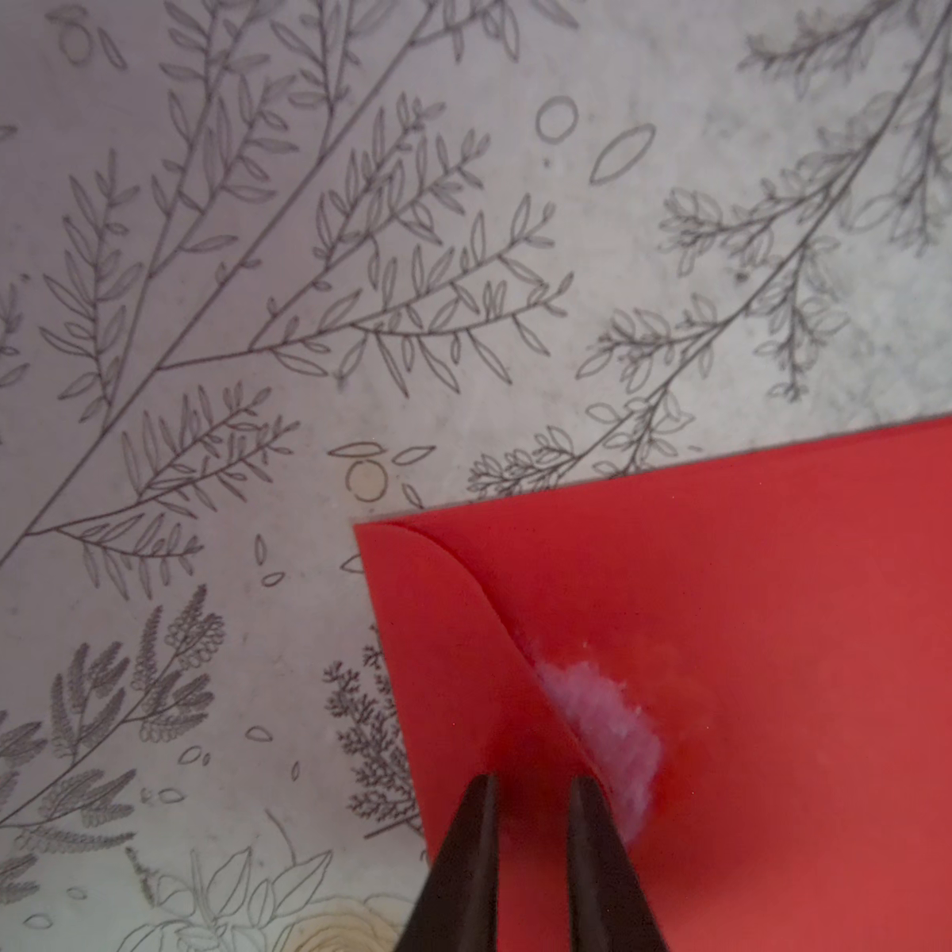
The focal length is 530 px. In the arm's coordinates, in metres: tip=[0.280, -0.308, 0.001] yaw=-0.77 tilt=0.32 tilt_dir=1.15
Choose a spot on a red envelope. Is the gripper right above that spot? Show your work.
Red envelope: at (804, 600)
Spot straight below the gripper: (546, 794)
Error right in the image ≈ 0.041 m
Error up in the image ≈ 0.037 m
Image right, in the arm's axes = (cos(yaw), sin(yaw)) = (cos(-0.77), sin(-0.77)) = (0.718, -0.696)
Image up, in the arm's axes = (-sin(yaw), cos(yaw)) = (0.696, 0.718)
Move = error right × image right + error up × image up = 0.041 × (0.718, -0.696) + 0.037 × (0.696, 0.718) = (0.055, -0.002) m
New position = tip + move = (0.280, -0.308) + (0.055, -0.002) = (0.335, -0.310) m
Distance to move = √(0.055² + (-0.002)²) = 0.055 m
Lined up (within 0.02 m)? 0.055 ≥ 0.02, so no
